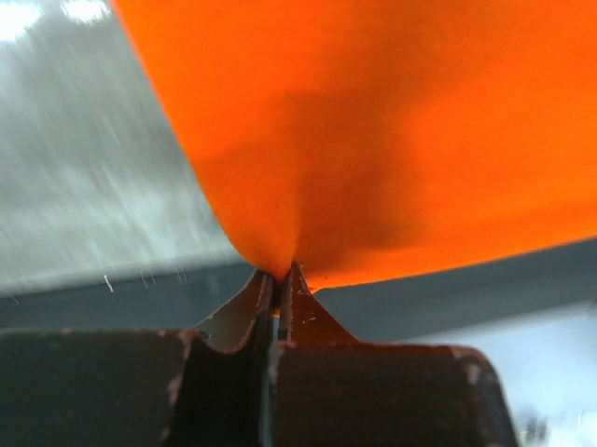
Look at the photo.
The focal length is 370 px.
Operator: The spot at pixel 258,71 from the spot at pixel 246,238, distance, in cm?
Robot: 6.6 cm.
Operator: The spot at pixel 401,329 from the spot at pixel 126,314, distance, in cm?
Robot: 17.1 cm.
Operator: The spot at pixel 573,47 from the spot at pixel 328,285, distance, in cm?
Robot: 11.9 cm.
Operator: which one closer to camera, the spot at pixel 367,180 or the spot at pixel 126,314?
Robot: The spot at pixel 367,180.
